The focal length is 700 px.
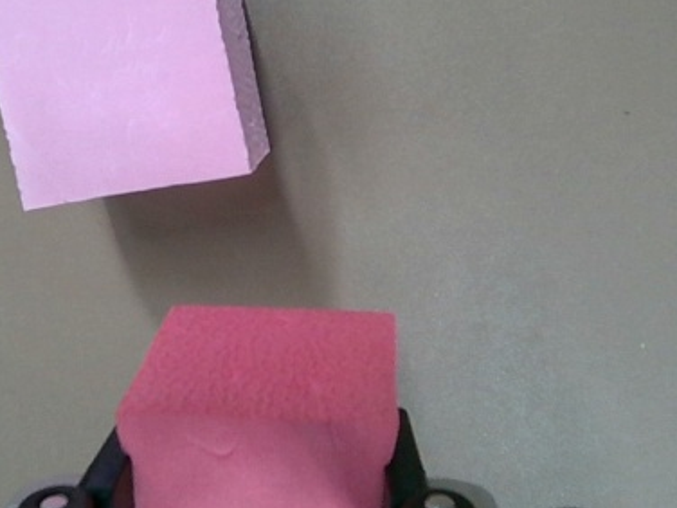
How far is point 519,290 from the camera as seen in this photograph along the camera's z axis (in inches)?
9.86

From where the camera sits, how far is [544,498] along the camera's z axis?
0.27 m

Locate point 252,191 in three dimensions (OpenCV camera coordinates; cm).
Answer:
(-3.0, -2.2, 24.2)

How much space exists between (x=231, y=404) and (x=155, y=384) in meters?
0.02

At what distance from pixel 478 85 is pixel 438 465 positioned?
0.459 feet

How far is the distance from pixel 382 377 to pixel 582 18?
146 mm

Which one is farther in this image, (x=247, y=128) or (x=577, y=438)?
(x=577, y=438)

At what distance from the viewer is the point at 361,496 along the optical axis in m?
0.14

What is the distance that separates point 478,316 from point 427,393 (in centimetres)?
3.4

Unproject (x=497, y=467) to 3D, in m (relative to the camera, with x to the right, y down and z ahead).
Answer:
(0.059, 0.079, 0.268)

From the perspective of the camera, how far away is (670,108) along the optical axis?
9.23 inches

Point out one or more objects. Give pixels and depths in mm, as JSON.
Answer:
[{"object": "red block", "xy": [254, 458], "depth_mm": 135}]

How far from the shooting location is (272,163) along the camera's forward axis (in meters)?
0.24

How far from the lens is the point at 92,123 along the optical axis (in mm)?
177

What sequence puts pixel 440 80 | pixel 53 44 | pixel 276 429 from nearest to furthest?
pixel 276 429, pixel 53 44, pixel 440 80

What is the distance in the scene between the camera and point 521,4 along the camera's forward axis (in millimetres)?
226

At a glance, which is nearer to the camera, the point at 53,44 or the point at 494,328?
the point at 53,44

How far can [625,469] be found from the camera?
0.878ft
